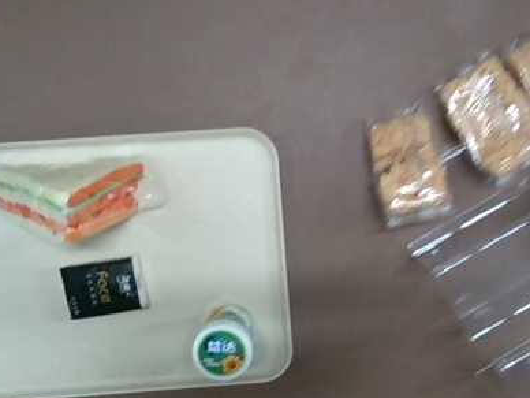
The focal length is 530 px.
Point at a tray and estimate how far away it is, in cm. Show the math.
Pixel: (2, 341)
Opposite edges: (82, 138), (101, 393)
Apparent size = sqrt((101 - 82)**2 + (393 - 138)**2) = 256 px
Real size ~ 26.9 cm
Distance from the camera = focal length * real size / apparent size = 530 * 26.9 / 256 = 55.7 cm
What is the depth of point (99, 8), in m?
0.506
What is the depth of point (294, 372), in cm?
57.9
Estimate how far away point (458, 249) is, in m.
0.567
